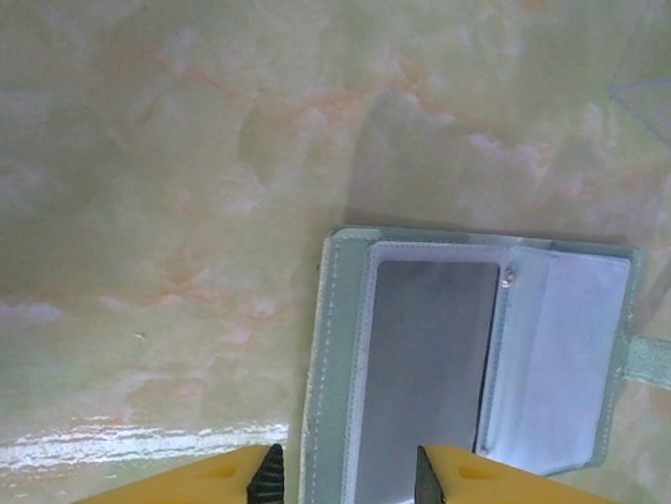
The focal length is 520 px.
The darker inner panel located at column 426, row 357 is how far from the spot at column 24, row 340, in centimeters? 12 centimetres
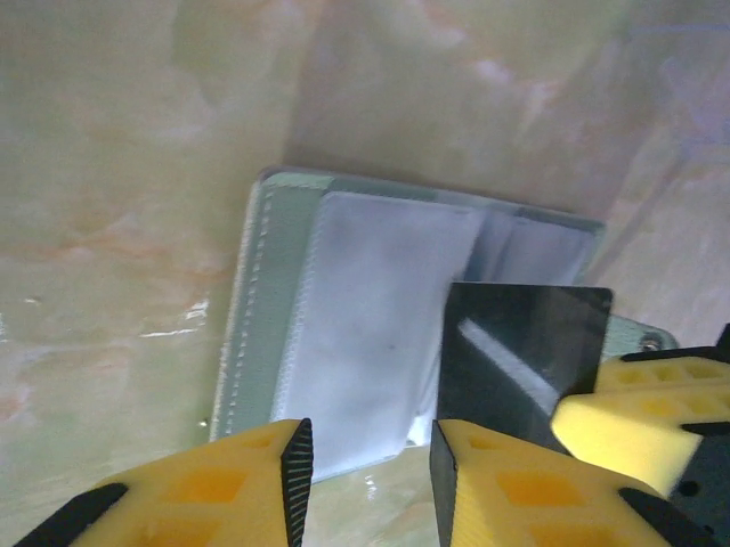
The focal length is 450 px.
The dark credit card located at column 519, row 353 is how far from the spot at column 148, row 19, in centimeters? 14 centimetres
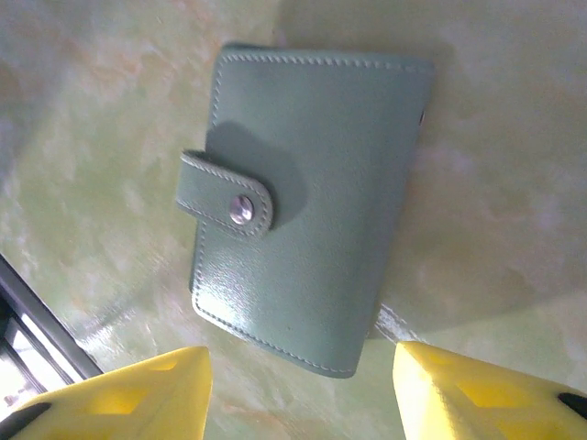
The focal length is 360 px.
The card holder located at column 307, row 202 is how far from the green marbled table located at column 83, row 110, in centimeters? 13 centimetres
